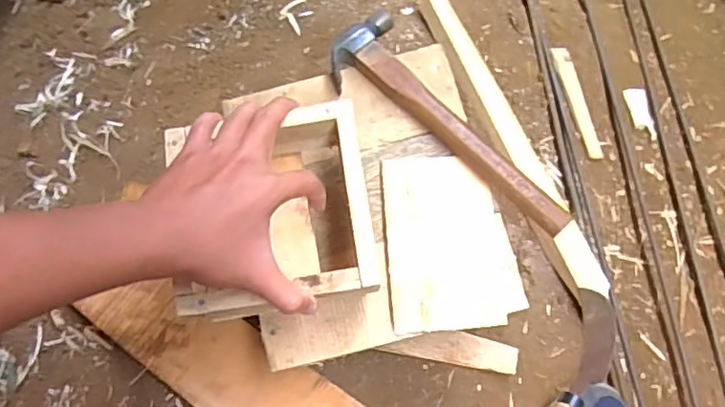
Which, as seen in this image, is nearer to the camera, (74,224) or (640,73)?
(74,224)

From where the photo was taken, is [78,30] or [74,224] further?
[78,30]

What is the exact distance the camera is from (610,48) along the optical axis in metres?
0.76

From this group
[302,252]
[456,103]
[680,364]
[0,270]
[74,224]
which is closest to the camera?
[0,270]

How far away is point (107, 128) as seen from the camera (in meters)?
0.73

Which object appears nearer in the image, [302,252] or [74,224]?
[74,224]

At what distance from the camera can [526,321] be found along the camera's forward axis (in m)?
0.60

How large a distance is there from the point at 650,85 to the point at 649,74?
17 millimetres

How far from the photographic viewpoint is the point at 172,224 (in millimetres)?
345

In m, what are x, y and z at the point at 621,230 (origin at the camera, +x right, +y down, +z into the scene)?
(0.307, 0.032, 0.687)

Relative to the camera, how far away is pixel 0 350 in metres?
0.66

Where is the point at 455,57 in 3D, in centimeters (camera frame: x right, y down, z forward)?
(10.6, -16.6, 65.8)

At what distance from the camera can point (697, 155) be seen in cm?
72.6

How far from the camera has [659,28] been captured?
2.621 feet

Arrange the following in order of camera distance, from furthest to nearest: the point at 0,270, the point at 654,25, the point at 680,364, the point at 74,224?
1. the point at 654,25
2. the point at 680,364
3. the point at 74,224
4. the point at 0,270

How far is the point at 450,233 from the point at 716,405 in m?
0.36

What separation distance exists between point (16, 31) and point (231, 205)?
633 millimetres

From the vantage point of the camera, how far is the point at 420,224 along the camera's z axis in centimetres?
51.9

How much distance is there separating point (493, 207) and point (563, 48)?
32.0 cm

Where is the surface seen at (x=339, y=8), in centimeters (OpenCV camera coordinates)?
(-2.8, -23.6, 70.0)

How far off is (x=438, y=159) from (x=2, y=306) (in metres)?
0.37

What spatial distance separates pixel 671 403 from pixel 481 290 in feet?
0.94

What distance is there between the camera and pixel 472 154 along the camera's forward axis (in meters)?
0.52
